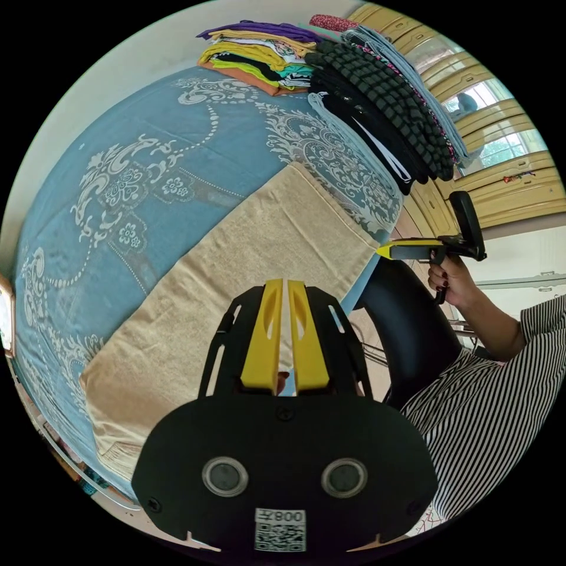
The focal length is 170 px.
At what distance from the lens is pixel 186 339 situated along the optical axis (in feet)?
0.968

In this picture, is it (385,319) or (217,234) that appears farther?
(385,319)

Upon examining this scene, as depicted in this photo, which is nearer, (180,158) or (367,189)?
(180,158)

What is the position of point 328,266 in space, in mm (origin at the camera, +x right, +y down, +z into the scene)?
(100, -53, 383)

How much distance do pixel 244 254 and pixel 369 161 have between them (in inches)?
21.55

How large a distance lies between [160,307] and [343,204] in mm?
511

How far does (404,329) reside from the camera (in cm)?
41.4

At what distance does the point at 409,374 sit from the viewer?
0.367 meters

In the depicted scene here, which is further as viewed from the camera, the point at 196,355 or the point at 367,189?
the point at 367,189

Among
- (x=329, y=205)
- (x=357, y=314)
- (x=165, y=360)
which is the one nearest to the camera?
(x=165, y=360)

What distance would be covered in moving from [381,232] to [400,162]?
0.286 m

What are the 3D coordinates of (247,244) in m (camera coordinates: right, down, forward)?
(-0.078, -0.090, 0.331)

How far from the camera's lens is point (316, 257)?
1.214 ft

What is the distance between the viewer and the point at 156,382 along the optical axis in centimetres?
26.4

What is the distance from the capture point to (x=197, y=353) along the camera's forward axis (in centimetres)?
30.0

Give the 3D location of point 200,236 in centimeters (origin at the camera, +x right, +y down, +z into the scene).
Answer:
(-18.3, -11.3, 31.9)

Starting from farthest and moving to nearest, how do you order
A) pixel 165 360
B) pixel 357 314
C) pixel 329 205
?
pixel 357 314 → pixel 329 205 → pixel 165 360

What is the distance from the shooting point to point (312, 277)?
14.31 inches

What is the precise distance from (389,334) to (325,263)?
0.325 m

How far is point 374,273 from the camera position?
1.570 feet

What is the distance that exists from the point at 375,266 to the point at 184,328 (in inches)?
20.34

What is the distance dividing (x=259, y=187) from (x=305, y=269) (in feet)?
0.738

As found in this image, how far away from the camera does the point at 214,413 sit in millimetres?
45
